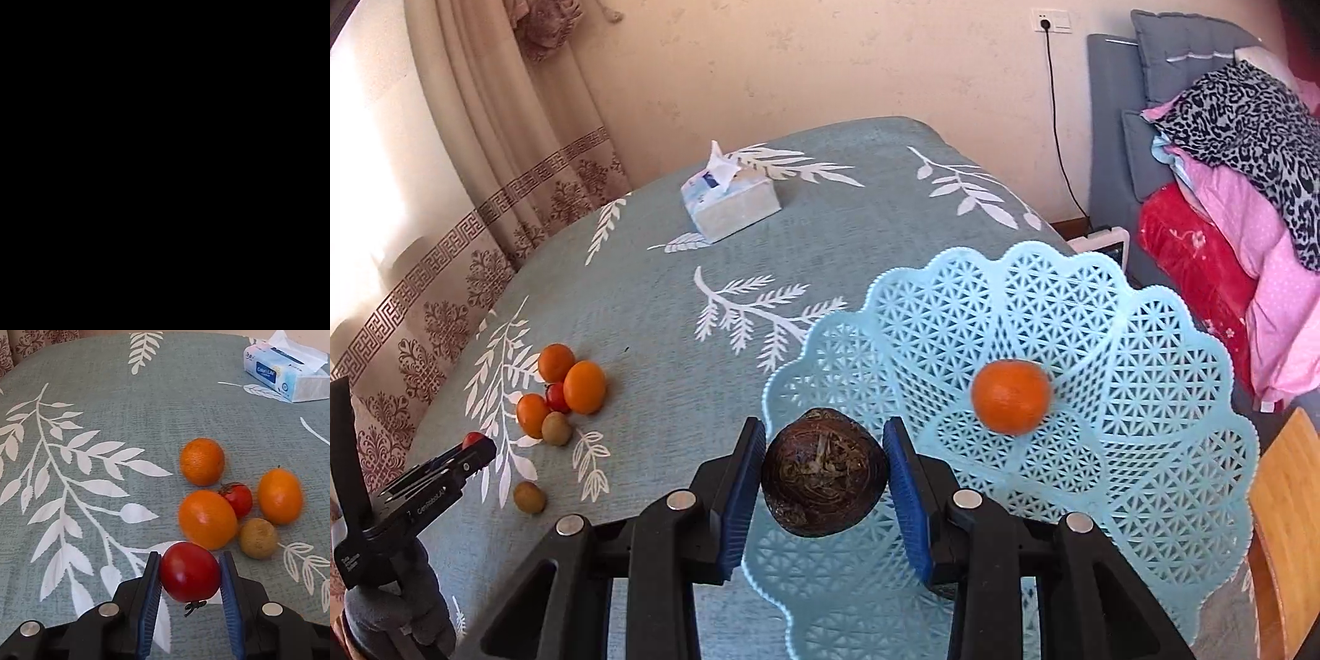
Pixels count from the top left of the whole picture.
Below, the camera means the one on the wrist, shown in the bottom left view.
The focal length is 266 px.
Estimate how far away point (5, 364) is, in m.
0.40
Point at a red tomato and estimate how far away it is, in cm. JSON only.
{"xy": [190, 571], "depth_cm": 10.5}
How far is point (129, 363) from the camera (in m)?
0.39
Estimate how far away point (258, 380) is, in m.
0.39
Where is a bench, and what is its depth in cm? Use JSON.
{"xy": [21, 595], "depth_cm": 14.3}
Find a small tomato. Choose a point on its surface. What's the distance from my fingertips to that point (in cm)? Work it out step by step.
Where the fingertips would meet: at (190, 561), depth ~ 13.1 cm
Small tomato: at (237, 499), depth ~ 18.8 cm
Ahead = object depth - fingertip depth = 18.8 - 13.1 = 5.7 cm
Right of the fingertips ~ 3.4 cm
Down from the fingertips ~ -2.9 cm
Distance = sqrt(ahead**2 + right**2 + down**2) = sqrt(5.7**2 + 3.4**2 + (-2.9)**2) = 7.2 cm
